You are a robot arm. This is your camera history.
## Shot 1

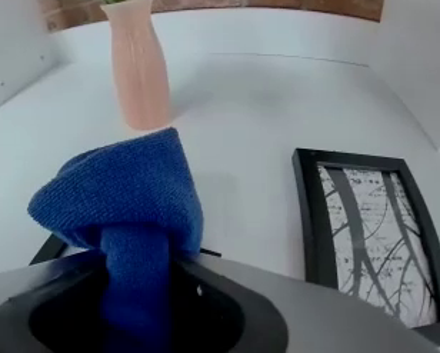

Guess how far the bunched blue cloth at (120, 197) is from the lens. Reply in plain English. The range from the camera to the bunched blue cloth at (120, 197) is 3.1 inches.
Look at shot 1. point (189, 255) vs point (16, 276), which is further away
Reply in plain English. Depth comparison of point (189, 255) and point (16, 276): the farther is point (189, 255).
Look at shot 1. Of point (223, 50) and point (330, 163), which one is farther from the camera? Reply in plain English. From the camera's viewpoint, the farther of point (330, 163) and point (223, 50) is point (223, 50).
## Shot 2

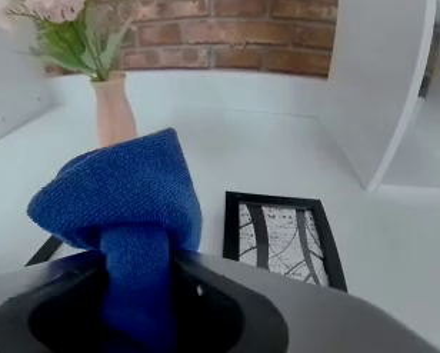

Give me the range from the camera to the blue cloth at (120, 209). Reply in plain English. The camera sees the blue cloth at (120, 209) at a depth of 3.1 inches.
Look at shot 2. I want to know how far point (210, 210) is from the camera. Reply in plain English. Seen from the camera, point (210, 210) lies at a depth of 9.8 inches.
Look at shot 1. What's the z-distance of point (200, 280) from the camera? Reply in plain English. Point (200, 280) is at a depth of 3.1 inches.
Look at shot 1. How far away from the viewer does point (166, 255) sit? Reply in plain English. Point (166, 255) is at a depth of 3.5 inches.
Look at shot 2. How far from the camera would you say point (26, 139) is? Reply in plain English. The scene depth at point (26, 139) is 12.3 inches.
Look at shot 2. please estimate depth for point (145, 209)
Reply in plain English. Point (145, 209) appears at a camera distance of 3.3 inches.
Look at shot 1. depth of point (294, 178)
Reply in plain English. The camera is separated from point (294, 178) by 7.5 inches.
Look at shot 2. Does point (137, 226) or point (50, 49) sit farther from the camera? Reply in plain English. Of point (137, 226) and point (50, 49), the one sitting further away is point (50, 49).
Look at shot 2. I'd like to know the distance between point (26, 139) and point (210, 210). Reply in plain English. In the real scene, point (26, 139) and point (210, 210) are separated by 15.5 inches, point to point.
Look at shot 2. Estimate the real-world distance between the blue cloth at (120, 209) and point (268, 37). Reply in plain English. Straight-line distance, the blue cloth at (120, 209) to point (268, 37): 19.9 inches.
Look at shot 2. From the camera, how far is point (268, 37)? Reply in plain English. Point (268, 37) lies at roughly 17.4 inches from the camera.
